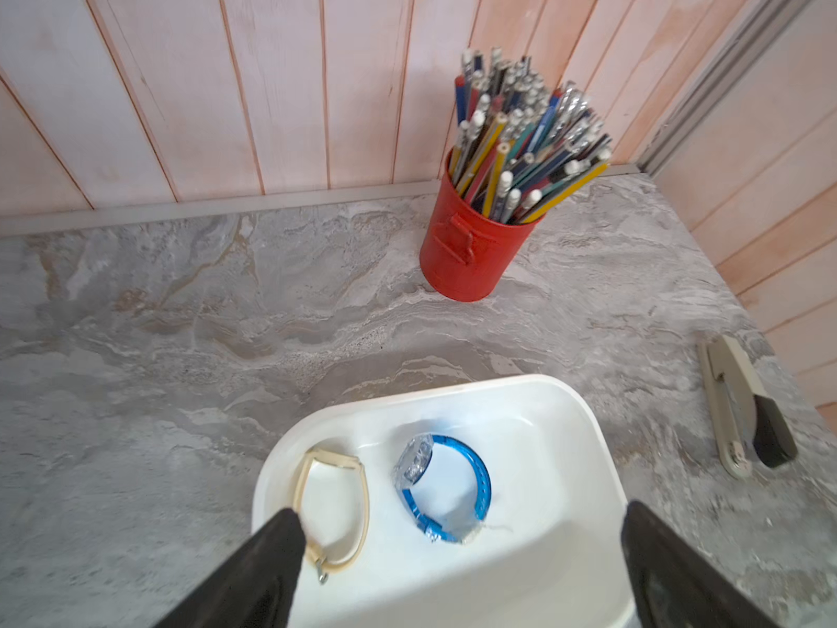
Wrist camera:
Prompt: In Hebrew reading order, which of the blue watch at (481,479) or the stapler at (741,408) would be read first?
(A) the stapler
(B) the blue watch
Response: A

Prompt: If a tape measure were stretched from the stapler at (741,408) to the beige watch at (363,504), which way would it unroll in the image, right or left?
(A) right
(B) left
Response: B

